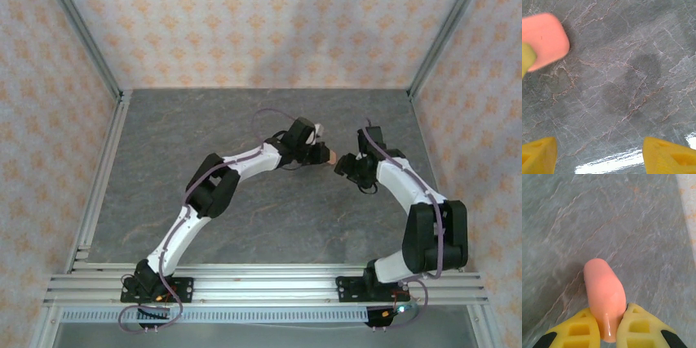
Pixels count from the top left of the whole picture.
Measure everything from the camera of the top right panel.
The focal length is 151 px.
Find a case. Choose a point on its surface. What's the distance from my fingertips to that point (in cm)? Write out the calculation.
Where the fingertips would meet: at (599, 144), depth ≈ 9.3 cm
Case: at (540, 33), depth ≈ 13.2 cm
Ahead = object depth − fingertip depth = 13.2 − 9.3 = 3.9 cm
Right of the fingertips ≈ -5.3 cm
Down from the fingertips ≈ -8.3 cm
Total distance = √(ahead² + right² + down²) = √(3.9² + (-5.3)² + (-8.3)²) = 10.6 cm
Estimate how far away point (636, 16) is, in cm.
14.1
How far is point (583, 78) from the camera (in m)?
0.164
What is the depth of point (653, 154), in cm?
7.6
